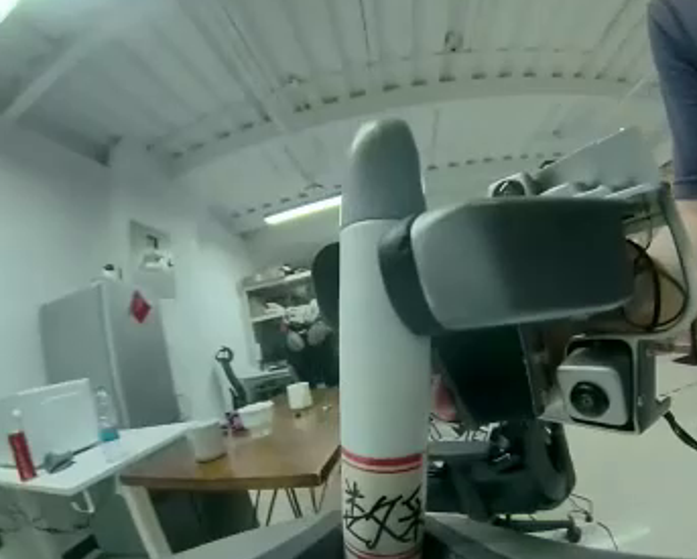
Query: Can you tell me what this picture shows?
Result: It shows a white and grey device with a camera attached, in a bright room with tables, shelves, a tall grey cabinet or fridge and a dark office chair.
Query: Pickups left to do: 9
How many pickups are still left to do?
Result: 9 pickups
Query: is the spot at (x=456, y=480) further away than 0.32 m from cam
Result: Yes.
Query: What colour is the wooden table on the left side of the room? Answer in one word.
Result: Brown
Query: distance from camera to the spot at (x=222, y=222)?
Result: About 4.01 m.
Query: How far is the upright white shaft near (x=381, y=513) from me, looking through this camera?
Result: About 0.07 m.
